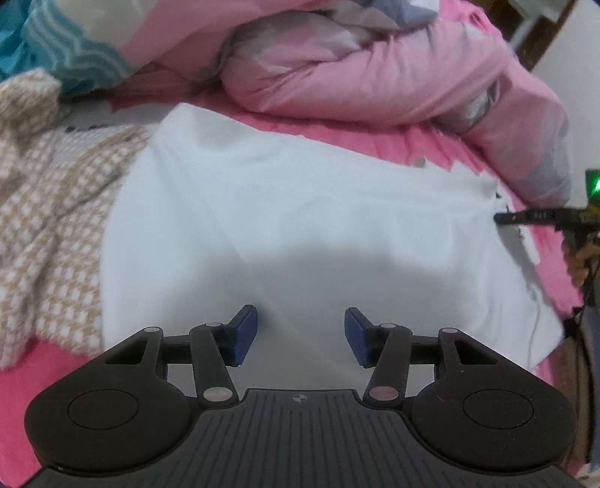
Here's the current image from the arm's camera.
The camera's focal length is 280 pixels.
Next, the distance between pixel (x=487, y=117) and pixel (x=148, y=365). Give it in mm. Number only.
554
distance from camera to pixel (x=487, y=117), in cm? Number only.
37.4
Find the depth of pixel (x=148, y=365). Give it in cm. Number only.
6.8
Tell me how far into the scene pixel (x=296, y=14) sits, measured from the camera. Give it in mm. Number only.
222
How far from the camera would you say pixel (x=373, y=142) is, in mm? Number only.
325
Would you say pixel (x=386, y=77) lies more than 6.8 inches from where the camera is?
yes
